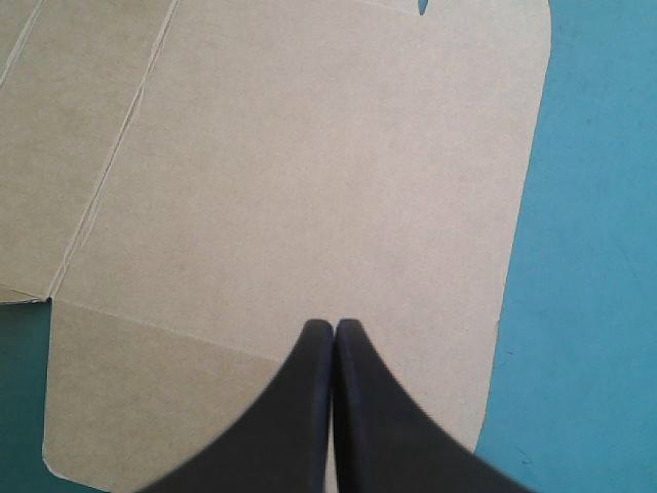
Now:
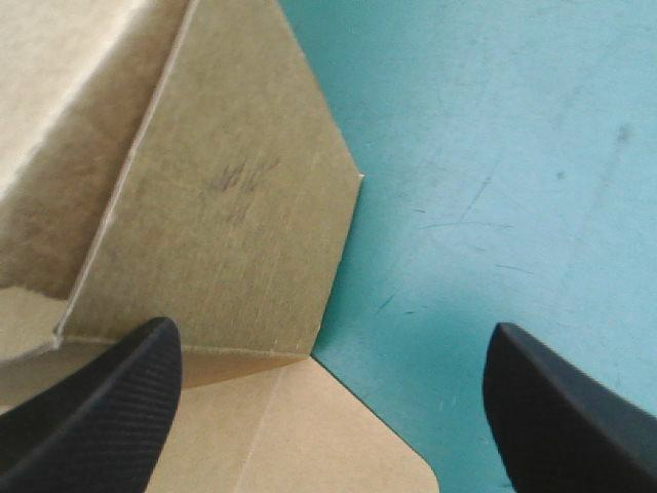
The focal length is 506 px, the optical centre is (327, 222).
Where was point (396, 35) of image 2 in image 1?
out of view
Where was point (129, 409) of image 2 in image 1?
on the gripper
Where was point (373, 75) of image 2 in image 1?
out of view
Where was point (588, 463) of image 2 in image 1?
on the gripper
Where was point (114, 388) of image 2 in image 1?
on the gripper
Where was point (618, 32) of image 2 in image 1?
out of view
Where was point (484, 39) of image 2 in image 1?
out of view
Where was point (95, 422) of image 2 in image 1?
on the gripper
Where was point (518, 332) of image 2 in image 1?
on the gripper
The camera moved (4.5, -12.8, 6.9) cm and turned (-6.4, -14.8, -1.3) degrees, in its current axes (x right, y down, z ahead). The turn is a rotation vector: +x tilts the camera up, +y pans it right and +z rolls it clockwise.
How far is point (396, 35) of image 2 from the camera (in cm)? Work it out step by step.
In image 1: out of view, so can't triangulate
Estimated depth ≈ 29.6 cm
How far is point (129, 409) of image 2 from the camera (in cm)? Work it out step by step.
In image 1: it moves with the camera, so can't triangulate
Estimated depth ≈ 9.5 cm
